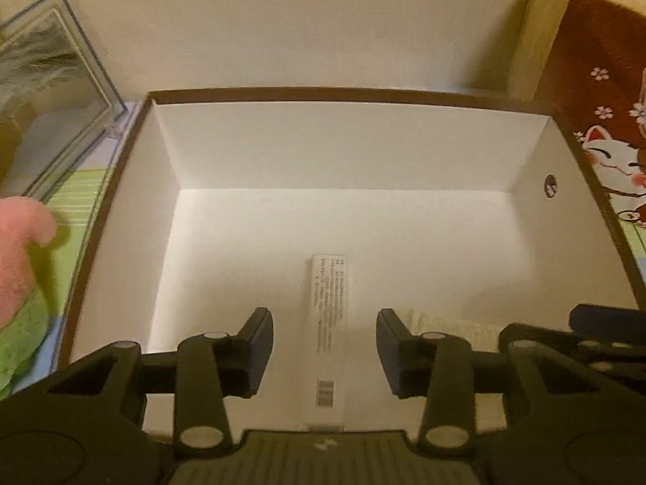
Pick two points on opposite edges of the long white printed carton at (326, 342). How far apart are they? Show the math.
Physical size ≈ 2.6 cm
Edges: (306, 341), (345, 343)
Size in the image = √((345 - 306)² + (343 - 341)²) = 39 px
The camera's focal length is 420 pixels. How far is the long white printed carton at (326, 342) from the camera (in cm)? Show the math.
Depth = focal length · physical size / size in the image = 420 · 2.6 / 39 = 28.0 cm
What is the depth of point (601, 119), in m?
0.318
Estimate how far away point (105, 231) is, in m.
0.231
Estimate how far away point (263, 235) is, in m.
0.359
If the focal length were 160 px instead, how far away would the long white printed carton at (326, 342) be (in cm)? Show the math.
Depth = focal length · physical size / size in the image = 160 · 2.6 / 39 = 10.7 cm
